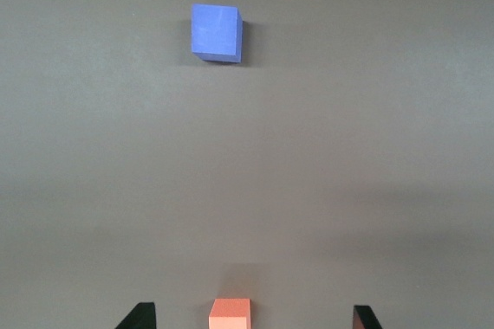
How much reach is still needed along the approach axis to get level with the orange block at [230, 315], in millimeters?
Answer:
353
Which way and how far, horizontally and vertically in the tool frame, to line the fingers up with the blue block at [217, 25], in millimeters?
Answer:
68 left, then 242 up
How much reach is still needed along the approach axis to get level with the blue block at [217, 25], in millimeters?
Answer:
305
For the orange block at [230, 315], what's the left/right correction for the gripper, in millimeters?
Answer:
65 left
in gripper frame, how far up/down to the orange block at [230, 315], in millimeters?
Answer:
185 down
